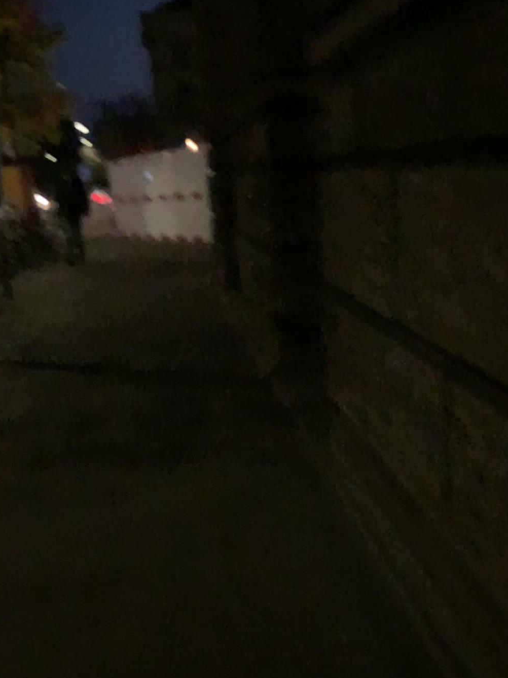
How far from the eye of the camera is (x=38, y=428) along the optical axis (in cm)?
472

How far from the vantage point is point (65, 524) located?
331cm

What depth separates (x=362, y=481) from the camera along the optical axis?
3.12 m

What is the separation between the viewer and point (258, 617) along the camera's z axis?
2.48 m

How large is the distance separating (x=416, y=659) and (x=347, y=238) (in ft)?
4.98

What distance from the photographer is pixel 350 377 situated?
317cm

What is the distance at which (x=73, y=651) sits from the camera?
2374mm

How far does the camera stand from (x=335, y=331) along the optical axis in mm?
3404

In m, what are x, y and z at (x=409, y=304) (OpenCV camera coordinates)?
(0.44, -0.10, 2.37)

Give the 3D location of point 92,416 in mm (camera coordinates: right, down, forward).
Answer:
(-955, 459, 4886)

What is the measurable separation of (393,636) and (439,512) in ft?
1.31

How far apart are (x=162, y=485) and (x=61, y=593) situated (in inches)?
38.5

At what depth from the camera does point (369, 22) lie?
2512 millimetres

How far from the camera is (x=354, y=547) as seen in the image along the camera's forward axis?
2.90 meters

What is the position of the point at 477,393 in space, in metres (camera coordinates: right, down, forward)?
(0.51, 0.12, 1.88)
